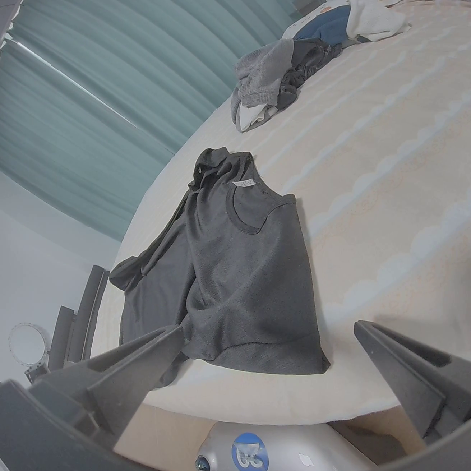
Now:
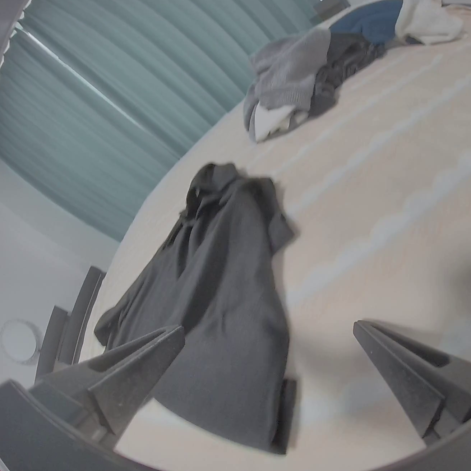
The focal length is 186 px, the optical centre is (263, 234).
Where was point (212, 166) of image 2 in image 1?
[210, 150]
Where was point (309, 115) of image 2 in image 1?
[277, 109]
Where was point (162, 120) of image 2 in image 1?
[156, 119]
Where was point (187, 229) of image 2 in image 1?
[193, 195]
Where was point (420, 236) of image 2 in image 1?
[323, 165]
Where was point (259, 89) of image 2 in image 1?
[241, 92]
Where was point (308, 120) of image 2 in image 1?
[277, 113]
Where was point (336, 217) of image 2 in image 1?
[284, 167]
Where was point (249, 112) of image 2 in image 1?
[235, 109]
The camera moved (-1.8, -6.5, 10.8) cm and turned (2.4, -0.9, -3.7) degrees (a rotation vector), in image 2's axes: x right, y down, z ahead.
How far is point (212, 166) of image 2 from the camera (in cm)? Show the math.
In image 1: (210, 150)
Lens distortion: too large to triangulate
Depth ≈ 28.1 cm
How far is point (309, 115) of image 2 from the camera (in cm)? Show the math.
In image 1: (277, 109)
Lens distortion: too large to triangulate
Depth ≈ 25.1 cm
